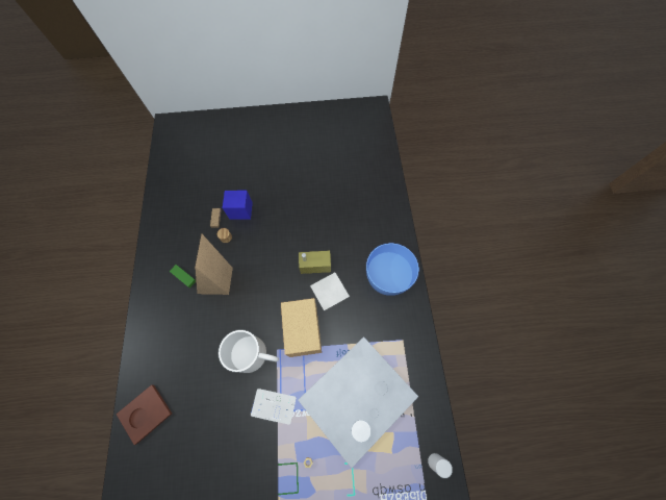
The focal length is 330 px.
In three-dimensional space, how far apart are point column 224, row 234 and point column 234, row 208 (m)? 0.07 meters
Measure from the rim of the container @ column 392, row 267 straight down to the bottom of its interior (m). 0.04 meters
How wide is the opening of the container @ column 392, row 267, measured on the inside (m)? 0.12 meters
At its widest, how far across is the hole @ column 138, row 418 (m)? 0.04 meters
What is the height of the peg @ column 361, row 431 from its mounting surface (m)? 0.01 meters
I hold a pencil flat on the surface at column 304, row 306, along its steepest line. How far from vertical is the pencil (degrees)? 90°
